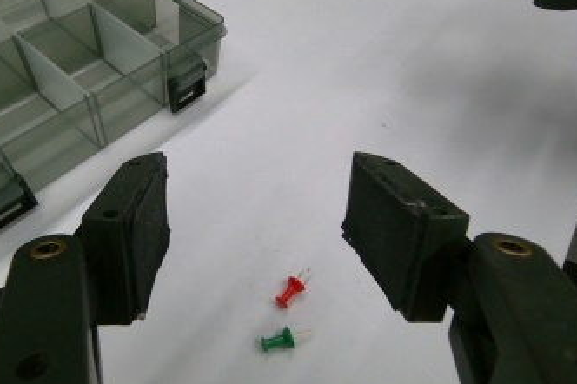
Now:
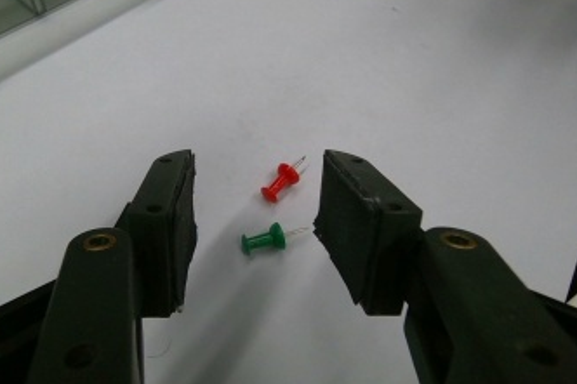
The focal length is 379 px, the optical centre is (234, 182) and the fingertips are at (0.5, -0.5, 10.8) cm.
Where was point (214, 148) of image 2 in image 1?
[237, 258]
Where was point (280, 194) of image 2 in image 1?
[289, 301]
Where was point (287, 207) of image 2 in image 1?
[295, 312]
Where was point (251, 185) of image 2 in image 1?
[267, 292]
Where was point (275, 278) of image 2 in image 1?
[287, 371]
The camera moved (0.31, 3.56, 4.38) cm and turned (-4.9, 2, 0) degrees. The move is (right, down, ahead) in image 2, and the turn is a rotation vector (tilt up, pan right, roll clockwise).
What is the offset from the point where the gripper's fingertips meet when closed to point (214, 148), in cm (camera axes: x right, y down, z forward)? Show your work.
In image 1: (237, 258)
Lens distortion: small
Corrected for the turn = (237, 258) rotated by (4.9, -2, 0) degrees = (224, 225)
Shift in y = 225 - 148 = 77 px
Pixels from centre = 225 - 182 = 43 px
Depth = (focal length * move down - pixels from centre * move ahead) / shift = (379 * 3.56 - 43 * 4.38) / 77 = (1349.24 - 188.34) / 77 = 1160.9 / 77 = 15.1 cm
Right of the camera = (x - centre x) * depth / focal length = (214 - 234) * 15.1 / 379 = -0.8 cm
Down from the camera = (y - centre y) * depth / focal length = (148 - 182) * 15.1 / 379 = -1.4 cm
Offset = (right, down, depth) - fingertips = (-0.8, -1.4, 15.1) - (0.5, -0.5, 10.8) = (-1.3, -0.9, 4.3) cm
Between the fingers? no
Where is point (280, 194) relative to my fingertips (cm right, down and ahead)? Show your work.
In image 1: (289, 301)
Lens distortion: small
Corrected for the turn = (289, 301) rotated by (4.9, -2, 0) degrees = (274, 266)
Shift in y = 266 - 194 = 72 px
Pixels from centre = 266 - 182 = 84 px
Depth = (focal length * move down - pixels from centre * move ahead) / shift = (379 * 3.56 - 84 * 4.38) / 72 = (1349.24 - 367.92) / 72 = 981.32 / 72 = 13.6 cm
Right of the camera = (x - centre x) * depth / focal length = (280 - 234) * 13.6 / 379 = 1.7 cm
Down from the camera = (y - centre y) * depth / focal length = (194 - 182) * 13.6 / 379 = 0.4 cm
Offset = (right, down, depth) - fingertips = (1.7, 0.4, 13.6) - (0.5, -0.5, 10.8) = (1.2, 0.9, 2.8) cm
Between the fingers? no
